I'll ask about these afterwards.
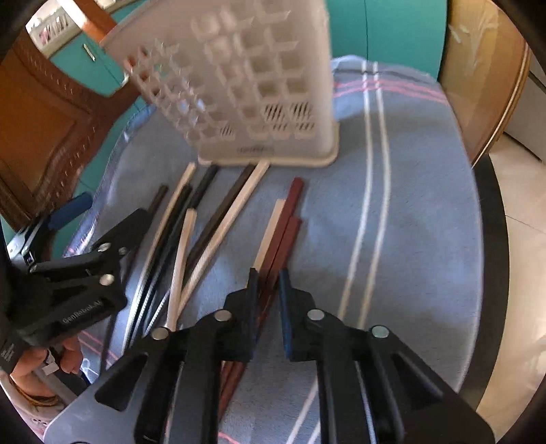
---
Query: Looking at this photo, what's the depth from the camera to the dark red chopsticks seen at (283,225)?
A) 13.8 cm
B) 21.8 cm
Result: A
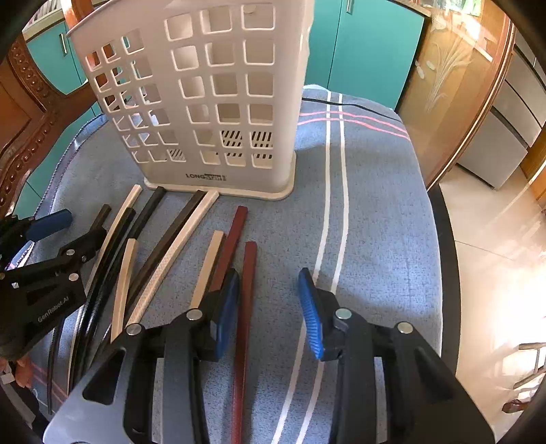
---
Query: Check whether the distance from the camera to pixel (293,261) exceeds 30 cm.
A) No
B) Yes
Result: A
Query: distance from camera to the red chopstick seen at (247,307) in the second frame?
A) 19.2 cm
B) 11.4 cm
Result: B
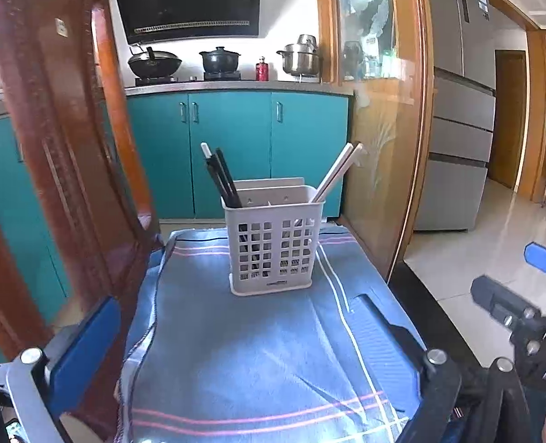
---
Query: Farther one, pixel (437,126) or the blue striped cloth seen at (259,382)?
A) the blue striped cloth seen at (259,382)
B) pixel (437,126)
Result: B
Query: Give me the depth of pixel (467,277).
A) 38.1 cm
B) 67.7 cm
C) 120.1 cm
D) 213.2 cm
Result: C
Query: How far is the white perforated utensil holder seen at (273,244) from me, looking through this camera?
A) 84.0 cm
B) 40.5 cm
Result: B
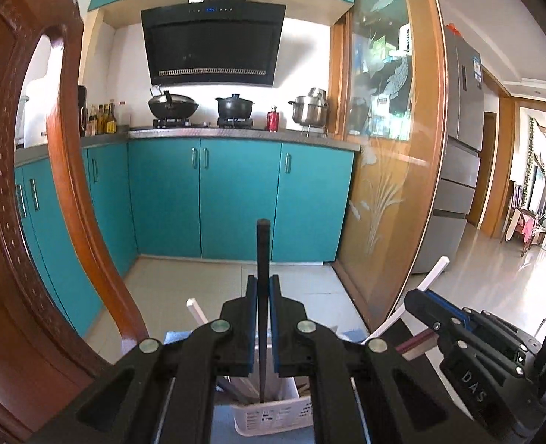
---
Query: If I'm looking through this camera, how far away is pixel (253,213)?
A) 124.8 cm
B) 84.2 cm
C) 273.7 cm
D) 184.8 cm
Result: A
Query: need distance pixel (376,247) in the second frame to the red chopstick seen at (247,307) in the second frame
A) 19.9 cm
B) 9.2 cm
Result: B
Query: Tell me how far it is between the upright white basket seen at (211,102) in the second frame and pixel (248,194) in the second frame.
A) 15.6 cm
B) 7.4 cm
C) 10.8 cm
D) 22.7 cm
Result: B
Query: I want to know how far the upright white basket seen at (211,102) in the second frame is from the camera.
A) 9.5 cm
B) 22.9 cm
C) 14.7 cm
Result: A
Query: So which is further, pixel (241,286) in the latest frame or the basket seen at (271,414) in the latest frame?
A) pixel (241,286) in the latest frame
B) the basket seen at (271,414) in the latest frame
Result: A
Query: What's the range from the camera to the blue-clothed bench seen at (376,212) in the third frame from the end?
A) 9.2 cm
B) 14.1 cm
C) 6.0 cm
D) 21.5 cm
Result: B
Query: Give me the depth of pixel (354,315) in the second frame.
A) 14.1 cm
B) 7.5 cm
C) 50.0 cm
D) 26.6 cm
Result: B
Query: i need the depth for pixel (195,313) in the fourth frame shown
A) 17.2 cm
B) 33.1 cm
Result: A
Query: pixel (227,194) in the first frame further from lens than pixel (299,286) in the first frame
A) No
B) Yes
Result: B
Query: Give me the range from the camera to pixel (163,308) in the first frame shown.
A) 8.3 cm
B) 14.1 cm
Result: B
